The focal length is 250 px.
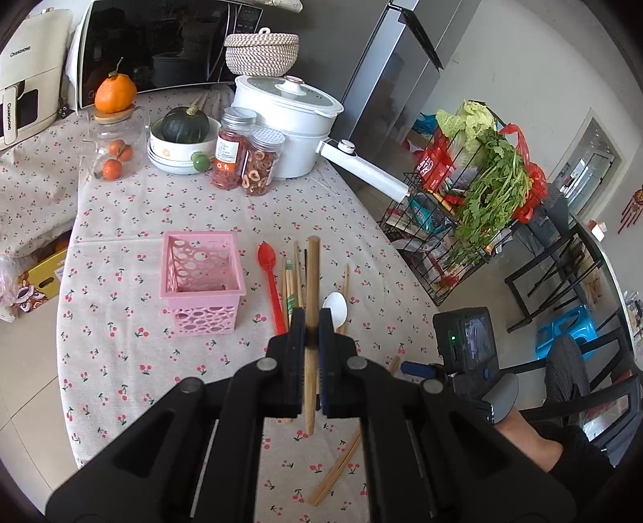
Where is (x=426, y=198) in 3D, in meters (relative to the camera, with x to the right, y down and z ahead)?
(0.282, -0.133, 0.545)

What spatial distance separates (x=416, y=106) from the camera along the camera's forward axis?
101.8cm

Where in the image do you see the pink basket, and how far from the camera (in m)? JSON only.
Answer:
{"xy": [201, 278], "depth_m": 0.275}

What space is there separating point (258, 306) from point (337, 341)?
0.236 metres

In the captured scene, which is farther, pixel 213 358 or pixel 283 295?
pixel 283 295

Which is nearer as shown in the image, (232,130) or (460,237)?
(232,130)

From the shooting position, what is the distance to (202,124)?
0.393 m

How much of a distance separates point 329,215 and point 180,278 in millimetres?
318

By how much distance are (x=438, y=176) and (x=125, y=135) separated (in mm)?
660

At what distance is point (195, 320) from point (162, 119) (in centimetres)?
40.8

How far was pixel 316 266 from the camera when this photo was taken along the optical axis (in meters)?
0.125

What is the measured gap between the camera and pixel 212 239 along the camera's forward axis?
0.788 ft

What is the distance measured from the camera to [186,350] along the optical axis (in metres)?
0.240

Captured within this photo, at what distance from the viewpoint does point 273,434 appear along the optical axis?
0.689 feet

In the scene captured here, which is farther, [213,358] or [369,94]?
[369,94]

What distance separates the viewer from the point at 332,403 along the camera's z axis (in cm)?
6.7

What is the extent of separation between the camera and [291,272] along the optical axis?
14.06 inches

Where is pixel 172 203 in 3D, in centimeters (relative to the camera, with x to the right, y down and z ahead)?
(-23.4, -8.4, 36.6)
